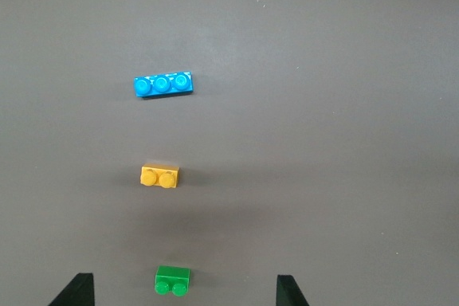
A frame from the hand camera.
Query: Do you need to move left to be aligned with the yellow block at pixel (x=154, y=174)? Format: JSON
Result: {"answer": true}
Query: Up or down, and how much, to bring the fingers in line with the yellow block at pixel (x=154, y=174) in the wrist camera picture in mm? Format: JSON Use signs: + is up.
Result: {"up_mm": 12}
Query: Along the gripper's forward direction, how far do the fingertips have left to the yellow block at pixel (x=154, y=174) in mm? Format: JSON
Result: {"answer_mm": 367}
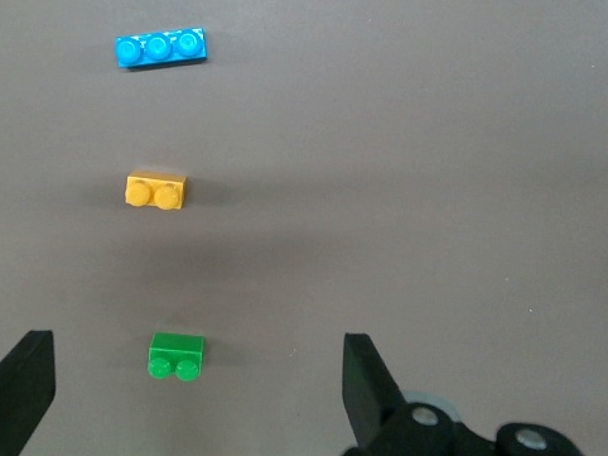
Query: Do you need to move left to be aligned with the yellow block at pixel (x=157, y=190)? Format: JSON
Result: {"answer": true}
Query: Along the gripper's forward direction, how far do the fingertips have left to the yellow block at pixel (x=157, y=190) in mm? Format: JSON
Result: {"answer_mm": 378}
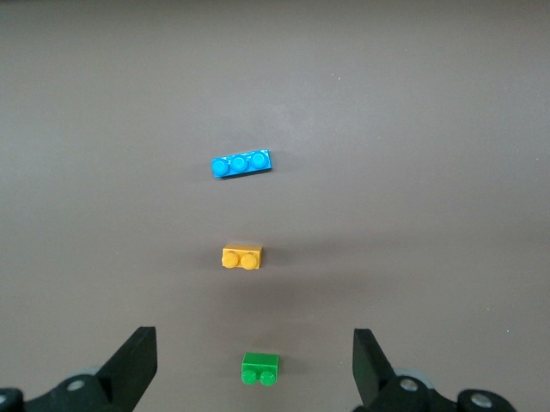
Query: Do you need to move left to be aligned with the yellow block at pixel (x=245, y=257)? Format: JSON
Result: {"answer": true}
Query: Along the gripper's forward direction, how far do the fingertips have left to the yellow block at pixel (x=245, y=257) in mm? Format: JSON
Result: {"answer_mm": 381}
